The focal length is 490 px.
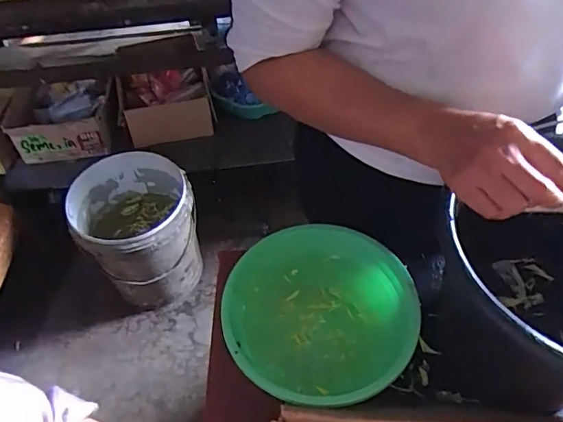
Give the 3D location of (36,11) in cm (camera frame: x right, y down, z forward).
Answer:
(-52.5, -42.6, 104.8)

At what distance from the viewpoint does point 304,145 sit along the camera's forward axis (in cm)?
142.5

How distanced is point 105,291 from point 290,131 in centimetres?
74.9

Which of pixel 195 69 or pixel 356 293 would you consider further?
pixel 195 69

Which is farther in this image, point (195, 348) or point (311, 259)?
point (195, 348)

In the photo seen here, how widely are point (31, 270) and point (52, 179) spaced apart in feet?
1.026

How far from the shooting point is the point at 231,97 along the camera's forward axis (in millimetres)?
1441

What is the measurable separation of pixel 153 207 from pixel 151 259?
24.4 centimetres

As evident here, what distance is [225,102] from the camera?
1.406 meters

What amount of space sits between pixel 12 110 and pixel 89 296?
23.12 inches

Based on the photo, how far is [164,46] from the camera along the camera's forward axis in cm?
132.2

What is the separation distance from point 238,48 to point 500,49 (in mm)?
272

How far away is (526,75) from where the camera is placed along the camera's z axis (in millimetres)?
484

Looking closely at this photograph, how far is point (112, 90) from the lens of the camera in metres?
1.334

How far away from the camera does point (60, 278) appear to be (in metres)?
1.510

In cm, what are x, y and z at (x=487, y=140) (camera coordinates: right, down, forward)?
(16.8, -5.7, 40.0)

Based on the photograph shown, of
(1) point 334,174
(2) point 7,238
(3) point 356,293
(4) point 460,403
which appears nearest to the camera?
(4) point 460,403

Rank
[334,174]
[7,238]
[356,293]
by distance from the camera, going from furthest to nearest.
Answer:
[334,174] > [7,238] > [356,293]

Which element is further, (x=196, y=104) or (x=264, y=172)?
(x=264, y=172)

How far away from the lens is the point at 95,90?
1386 millimetres

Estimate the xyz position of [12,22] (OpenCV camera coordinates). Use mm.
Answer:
(-579, -407, 1056)

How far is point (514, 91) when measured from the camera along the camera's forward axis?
0.499m

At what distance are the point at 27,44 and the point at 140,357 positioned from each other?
1.367 m
